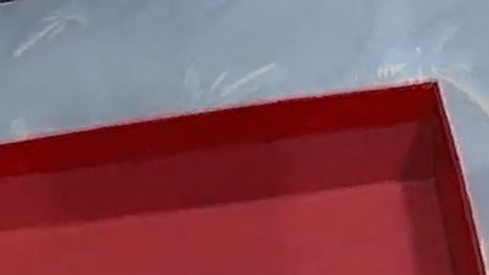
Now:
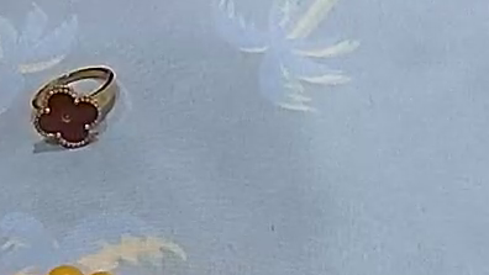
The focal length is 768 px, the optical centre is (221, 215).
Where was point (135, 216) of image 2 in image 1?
out of view
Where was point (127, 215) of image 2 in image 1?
out of view
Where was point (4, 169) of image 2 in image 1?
out of view
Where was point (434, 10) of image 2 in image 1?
out of view
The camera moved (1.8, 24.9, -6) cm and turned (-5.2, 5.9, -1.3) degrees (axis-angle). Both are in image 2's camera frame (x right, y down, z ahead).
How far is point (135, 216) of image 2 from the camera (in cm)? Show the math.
Match in image 1: out of view, so can't triangulate
Depth by eye ≈ 15.3 cm
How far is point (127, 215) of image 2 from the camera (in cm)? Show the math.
Match in image 1: out of view, so can't triangulate
Depth by eye ≈ 15.4 cm
